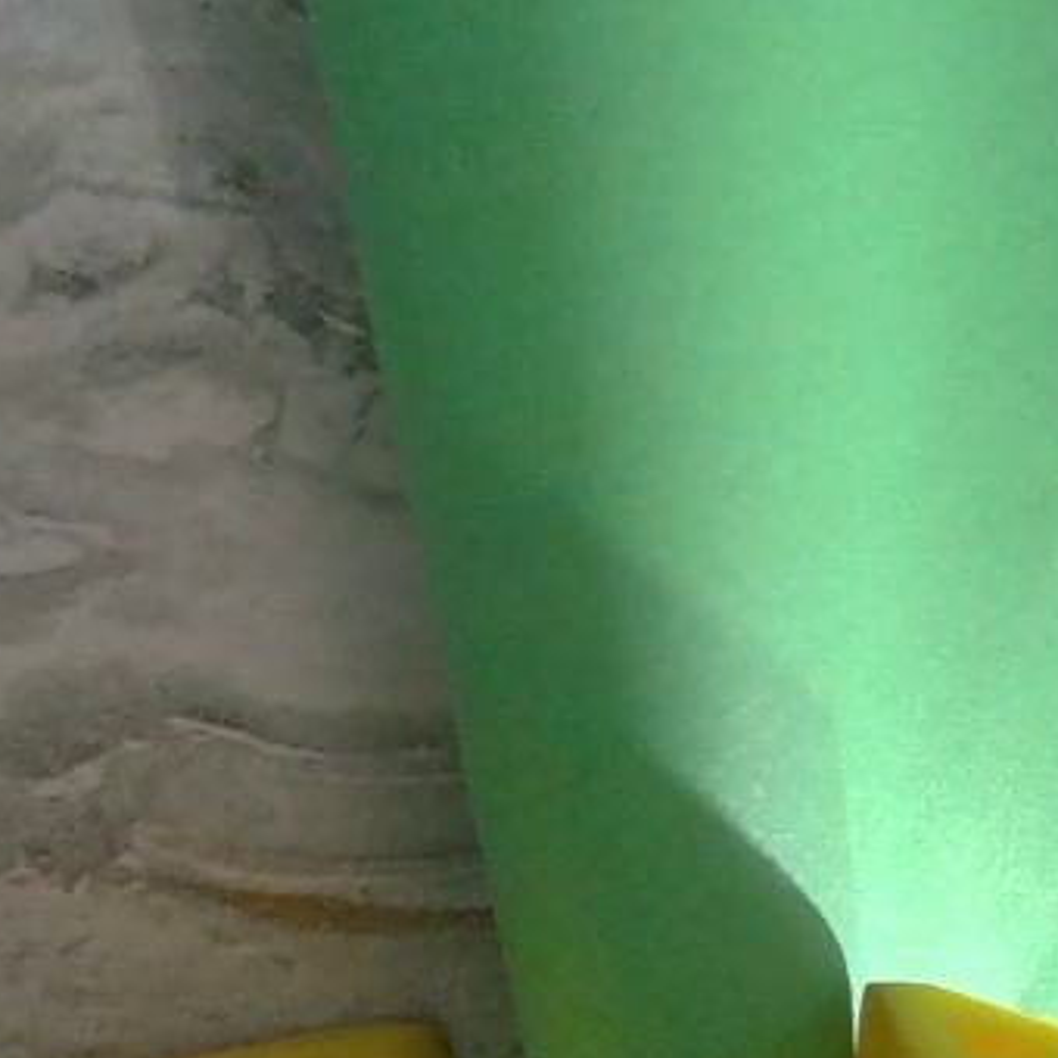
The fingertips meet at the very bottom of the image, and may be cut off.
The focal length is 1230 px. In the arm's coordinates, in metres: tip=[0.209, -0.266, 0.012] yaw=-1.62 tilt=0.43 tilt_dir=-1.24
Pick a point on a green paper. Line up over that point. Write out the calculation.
Green paper: pixel (897, 253)
Spot straight below the gripper: (629, 1055)
Offset right in the picture ≈ 0.019 m
Offset up in the picture ≈ 0.058 m
Picture right, in the arm's axes = (cos(yaw), sin(yaw)) = (cos(-1.62), sin(-1.62)) = (-0.049, -0.999)
Picture up, in the arm's axes = (-sin(yaw), cos(yaw)) = (0.999, -0.049)
Move = offset right × picture right + offset up × picture up = 0.019 × (-0.049, -0.999) + 0.058 × (0.999, -0.049) = (0.057, -0.022) m
New position = tip + move = (0.209, -0.266) + (0.057, -0.022) = (0.266, -0.288) m
Distance to move = √(0.057² + (-0.022)²) = 0.061 m
Lined up before the move (within 0.02 m)? 0.061 ≥ 0.02, so no
